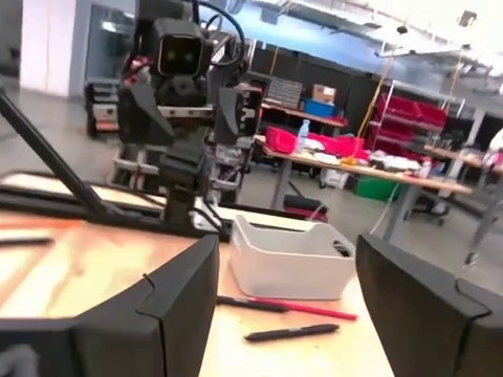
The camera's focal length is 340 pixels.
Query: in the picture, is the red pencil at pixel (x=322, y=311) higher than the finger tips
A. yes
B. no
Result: B
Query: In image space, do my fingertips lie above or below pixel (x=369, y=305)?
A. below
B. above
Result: B
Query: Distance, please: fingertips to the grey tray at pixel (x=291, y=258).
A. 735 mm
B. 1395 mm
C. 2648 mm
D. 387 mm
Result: D
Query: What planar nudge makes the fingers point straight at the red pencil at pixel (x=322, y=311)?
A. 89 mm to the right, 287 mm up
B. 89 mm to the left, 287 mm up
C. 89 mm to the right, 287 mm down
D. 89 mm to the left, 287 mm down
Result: C
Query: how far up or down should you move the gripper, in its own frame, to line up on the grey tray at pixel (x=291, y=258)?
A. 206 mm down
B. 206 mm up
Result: A
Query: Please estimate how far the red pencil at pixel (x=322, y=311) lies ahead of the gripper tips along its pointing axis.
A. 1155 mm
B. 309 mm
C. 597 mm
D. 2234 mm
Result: B
